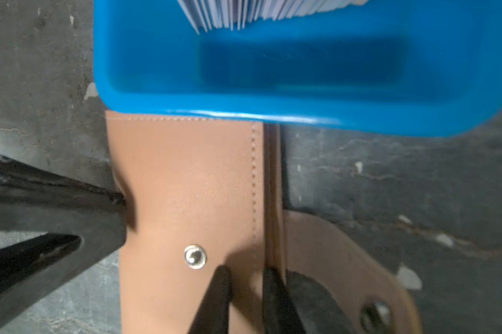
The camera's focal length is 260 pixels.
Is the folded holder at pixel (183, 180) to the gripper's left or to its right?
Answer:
Left.
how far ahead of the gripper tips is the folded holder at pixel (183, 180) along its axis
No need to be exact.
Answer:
0.02 m.
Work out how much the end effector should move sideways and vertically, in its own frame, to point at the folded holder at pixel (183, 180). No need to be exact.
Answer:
0.03 m to the left; 0.03 m up.
